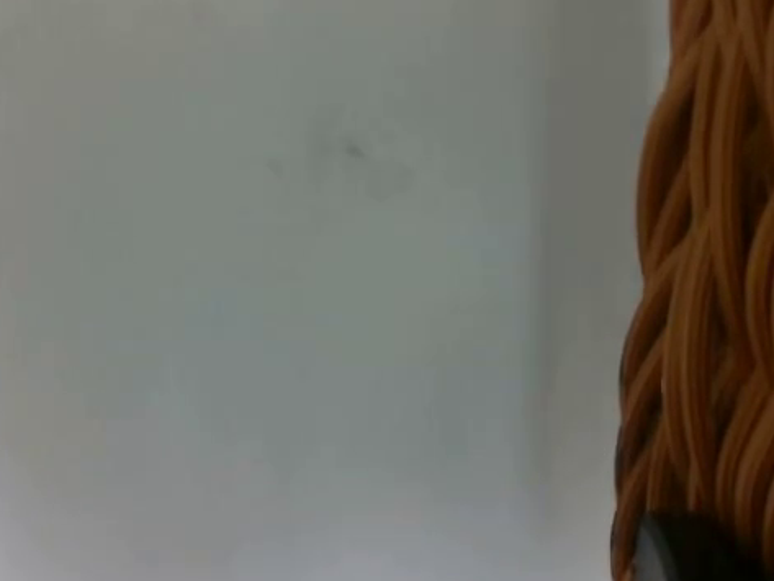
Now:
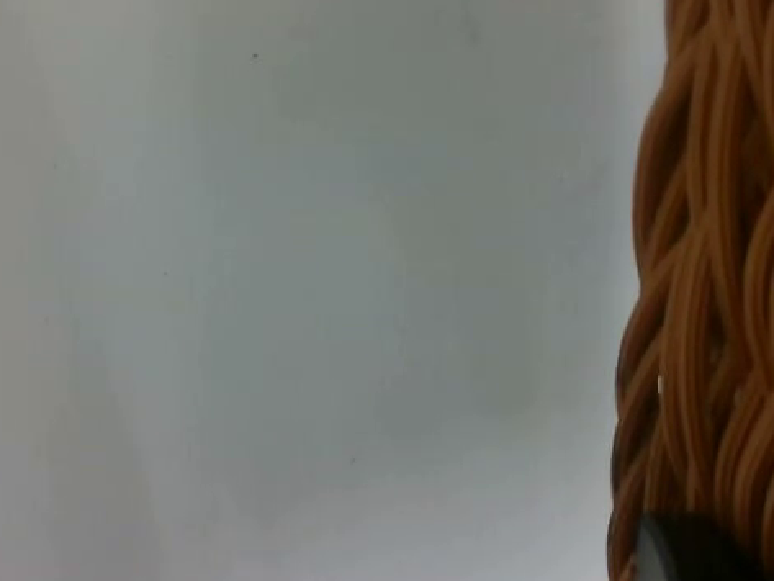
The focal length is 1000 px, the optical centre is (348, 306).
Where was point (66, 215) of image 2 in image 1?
[481, 234]
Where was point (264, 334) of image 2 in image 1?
[602, 344]
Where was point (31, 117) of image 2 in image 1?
[470, 158]
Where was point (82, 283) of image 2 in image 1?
[483, 288]
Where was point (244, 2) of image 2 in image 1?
[627, 81]
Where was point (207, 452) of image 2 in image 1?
[547, 432]
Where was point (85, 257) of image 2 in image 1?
[488, 268]
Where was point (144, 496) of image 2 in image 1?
[500, 460]
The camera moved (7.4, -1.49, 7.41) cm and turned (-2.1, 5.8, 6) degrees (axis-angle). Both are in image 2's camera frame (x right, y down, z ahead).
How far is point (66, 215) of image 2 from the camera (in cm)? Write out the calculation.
In image 1: (481, 234)
Lens distortion: small
Corrected for the turn = (481, 234) rotated by (2.1, -5.8, -6) degrees = (369, 190)
Parallax in x = 369 − 66 = 303 px
Pixels from centre = 369 − 348 = 21 px
Depth = (focal length × move right − pixels from centre × move ahead) ÷ parallax = (1000 × 7.4 − 21 × 7.41) ÷ 303 = (7400 − 155.61) ÷ 303 = 7244.39 ÷ 303 = 23.9 cm
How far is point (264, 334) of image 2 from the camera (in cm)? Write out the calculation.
In image 1: (602, 344)
Lens distortion: small
Corrected for the turn = (602, 344) rotated by (2.1, -5.8, -6) degrees = (497, 286)
Parallax in x = 497 − 264 = 233 px
Pixels from centre = 497 − 348 = 149 px
Depth = (focal length × move right − pixels from centre × move ahead) ÷ parallax = (1000 × 7.4 − 149 × 7.41) ÷ 233 = (7400 − 1104.09) ÷ 233 = 6295.91 ÷ 233 = 27.0 cm
